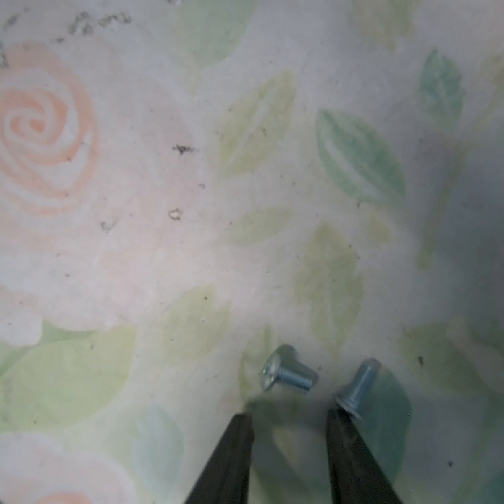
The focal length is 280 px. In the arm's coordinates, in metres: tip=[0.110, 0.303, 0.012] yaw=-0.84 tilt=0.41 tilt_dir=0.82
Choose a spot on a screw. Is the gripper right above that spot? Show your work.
Screw: at (282, 370)
Spot straight below the gripper: (282, 415)
Error right in the image ≈ 0.001 m
Error up in the image ≈ 0.016 m
Image right, in the arm's axes = (cos(yaw), sin(yaw)) = (cos(-0.84), sin(-0.84)) = (0.667, -0.745)
Image up, in the arm's axes = (-sin(yaw), cos(yaw)) = (0.745, 0.667)
Move = error right * image right + error up * image up = 0.001 * (0.667, -0.745) + 0.016 * (0.745, 0.667) = (0.013, 0.010) m
Goal = tip + move = (0.110, 0.303) + (0.013, 0.010) = (0.123, 0.313) m
Distance to move = sqrt(0.013^2 + 0.010^2) = 0.016 m
Lined up (within 0.02 m)? 0.016 < 0.02, so yes
